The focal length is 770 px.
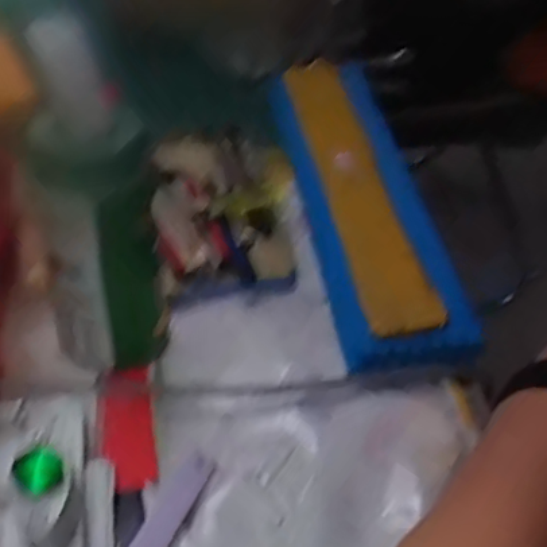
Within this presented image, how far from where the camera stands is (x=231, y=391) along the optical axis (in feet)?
1.469

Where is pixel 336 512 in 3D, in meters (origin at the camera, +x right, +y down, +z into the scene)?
(0.032, 0.122, 0.390)

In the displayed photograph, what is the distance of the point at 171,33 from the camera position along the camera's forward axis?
2.300 feet

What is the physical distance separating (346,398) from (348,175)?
0.186 m

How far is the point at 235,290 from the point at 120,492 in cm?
16.0

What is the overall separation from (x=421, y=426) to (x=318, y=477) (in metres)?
0.069

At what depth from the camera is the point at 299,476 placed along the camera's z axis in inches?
15.92

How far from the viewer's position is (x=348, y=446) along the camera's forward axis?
417 mm

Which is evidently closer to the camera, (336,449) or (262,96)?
(336,449)

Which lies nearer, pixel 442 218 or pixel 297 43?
pixel 297 43

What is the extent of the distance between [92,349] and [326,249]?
164 mm

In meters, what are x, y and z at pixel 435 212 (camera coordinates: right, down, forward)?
(0.315, -0.119, 1.483)

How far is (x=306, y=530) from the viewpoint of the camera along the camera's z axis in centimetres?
38.4

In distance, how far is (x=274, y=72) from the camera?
2.244 ft

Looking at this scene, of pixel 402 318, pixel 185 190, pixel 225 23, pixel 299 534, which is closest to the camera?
pixel 299 534

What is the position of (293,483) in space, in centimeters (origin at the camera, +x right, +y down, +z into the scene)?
(1.0, 11.0, 40.2)

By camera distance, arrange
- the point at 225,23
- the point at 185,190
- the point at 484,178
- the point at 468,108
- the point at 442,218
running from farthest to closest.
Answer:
the point at 442,218 > the point at 484,178 > the point at 468,108 > the point at 225,23 > the point at 185,190

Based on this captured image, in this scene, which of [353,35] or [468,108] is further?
[468,108]

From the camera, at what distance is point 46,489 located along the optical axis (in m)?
0.355

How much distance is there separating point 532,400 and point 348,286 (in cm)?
17.1

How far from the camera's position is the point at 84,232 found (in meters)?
0.403

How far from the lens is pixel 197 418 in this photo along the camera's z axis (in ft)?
1.434
